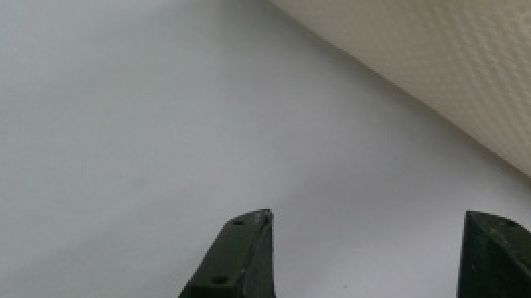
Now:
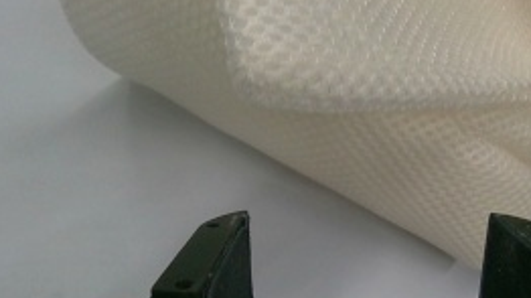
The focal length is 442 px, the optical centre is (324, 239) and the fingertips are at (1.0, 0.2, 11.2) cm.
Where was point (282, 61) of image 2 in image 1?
out of view
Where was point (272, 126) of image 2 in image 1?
[383, 24]
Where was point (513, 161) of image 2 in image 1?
out of view
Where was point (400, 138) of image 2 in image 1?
[530, 37]
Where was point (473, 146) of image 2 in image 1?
out of view
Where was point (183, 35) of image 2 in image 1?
out of view
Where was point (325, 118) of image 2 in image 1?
[448, 7]
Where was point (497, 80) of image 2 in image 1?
out of view
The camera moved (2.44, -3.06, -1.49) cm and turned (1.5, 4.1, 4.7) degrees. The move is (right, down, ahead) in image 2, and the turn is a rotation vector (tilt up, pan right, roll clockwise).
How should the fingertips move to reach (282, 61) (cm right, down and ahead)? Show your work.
Match in image 1: out of view, so can't triangulate
Estimated depth ≈ 11.8 cm
Right of the camera = (x - centre x) · depth / focal length = (282 - 324) · 11.8 / 442 = -1.1 cm
Down from the camera = (y - centre y) · depth / focal length = (61 - 239) · 11.8 / 442 = -4.8 cm
From the fingertips = (right, down, depth) - fingertips = (-1.1, -4.8, 11.8) - (1.0, 0.2, 11.2) = (-2.1, -5.0, 0.6) cm
Between the fingers? no
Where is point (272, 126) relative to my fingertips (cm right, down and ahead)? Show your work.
Match in image 1: (383, 24)
Lens distortion: small
With the camera's turn undone = (383, 24) rotated by (-1.5, -4.1, -4.7) degrees = (334, 37)
Shift in y = 37 - 126 = -89 px
Pixels from centre = 37 - 239 = -202 px
Depth = (focal length · move down - pixels from centre · move ahead) / shift = (442 · (-3.06) - (-202) · (-1.49)) / (-89) = (-1352.52 - 300.98) / (-89) = -1653.5 / (-89) = 18.6 cm
Right of the camera = (x - centre x) · depth / focal length = (272 - 324) · 18.6 / 442 = -2.2 cm
Down from the camera = (y - centre y) · depth / focal length = (126 - 239) · 18.6 / 442 = -4.8 cm
From the fingertips = (right, down, depth) - fingertips = (-2.2, -4.8, 18.6) - (1.0, 0.2, 11.2) = (-3.2, -5.0, 7.4) cm
Between the fingers? no
